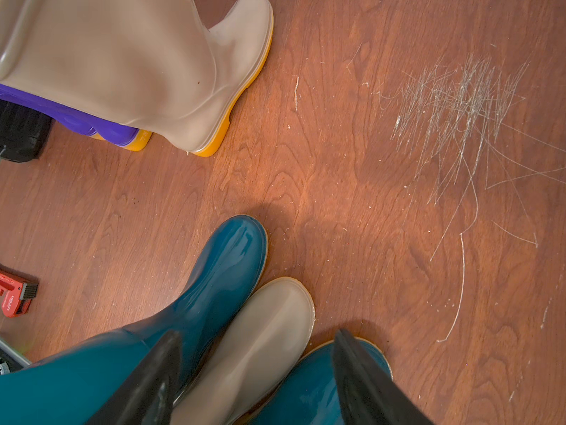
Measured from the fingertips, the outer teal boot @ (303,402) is twenty centimetres away.
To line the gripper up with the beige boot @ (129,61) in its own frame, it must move ten centimetres up.
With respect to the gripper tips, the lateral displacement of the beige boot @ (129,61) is eleven centimetres to the left.
